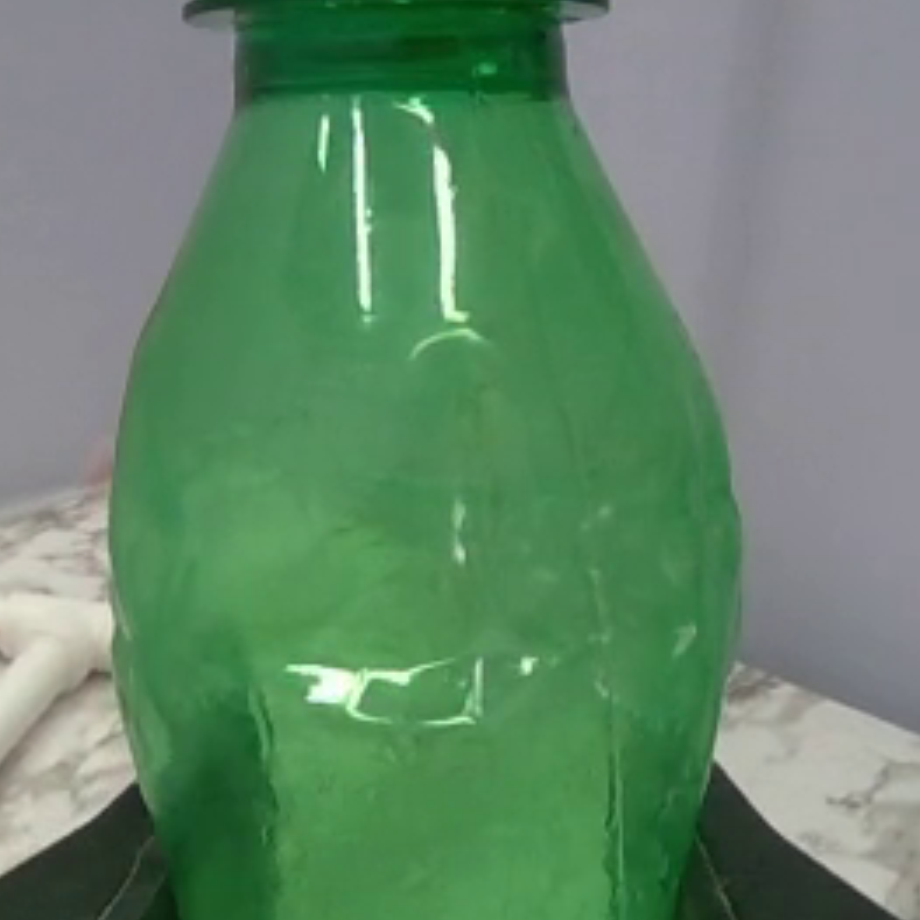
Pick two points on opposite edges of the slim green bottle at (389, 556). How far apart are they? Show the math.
True size ≈ 4.7 cm
Opposite edges: (110, 556), (739, 556)
Size in pixels = 739 - 110 = 629 px
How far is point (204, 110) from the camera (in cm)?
88.0
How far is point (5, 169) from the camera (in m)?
0.774
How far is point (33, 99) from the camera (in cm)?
77.4
